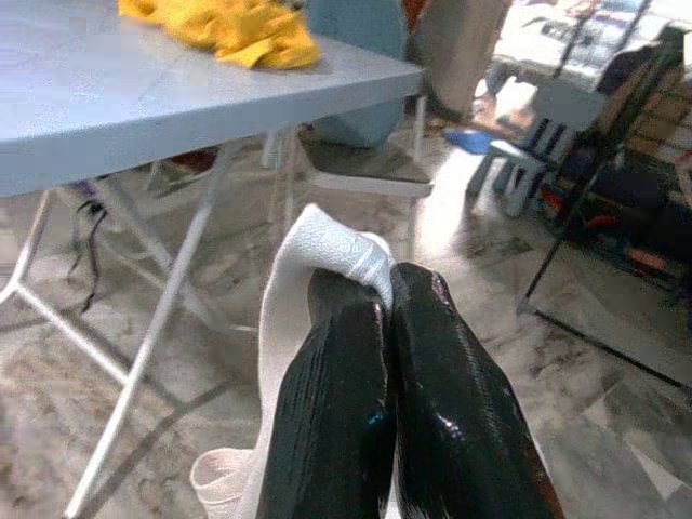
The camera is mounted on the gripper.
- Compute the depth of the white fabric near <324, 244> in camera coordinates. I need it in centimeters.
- 8.5 centimeters
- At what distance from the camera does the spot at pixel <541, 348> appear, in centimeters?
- 131.1 centimeters
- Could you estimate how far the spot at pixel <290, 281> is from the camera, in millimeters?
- 92 millimeters
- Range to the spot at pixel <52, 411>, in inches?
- 33.6 inches
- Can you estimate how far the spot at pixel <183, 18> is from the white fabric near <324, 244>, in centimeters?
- 52.9 centimeters
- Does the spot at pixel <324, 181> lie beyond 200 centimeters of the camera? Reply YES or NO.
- NO
